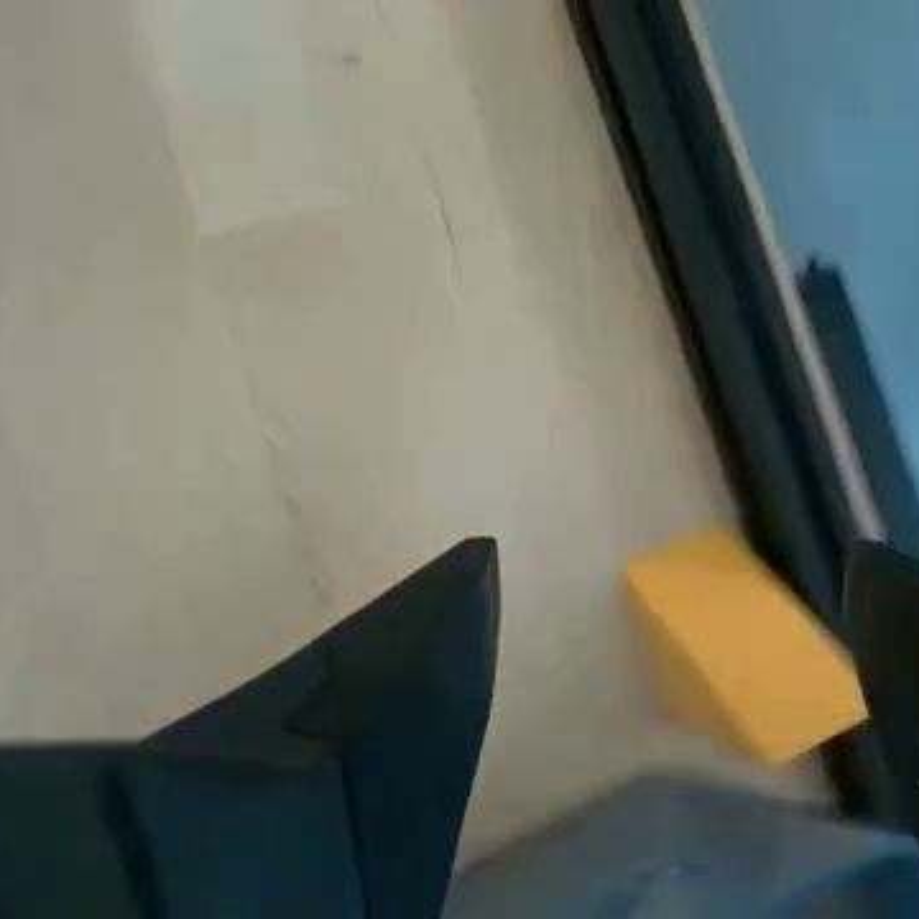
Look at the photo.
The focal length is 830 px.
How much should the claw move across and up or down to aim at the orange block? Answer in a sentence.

To aim the arm at the orange block, jog it 0.026 m to the right and 0.051 m down.

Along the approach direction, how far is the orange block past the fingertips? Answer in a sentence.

The approach depth from the fingertips to the orange block is about 0.055 m.

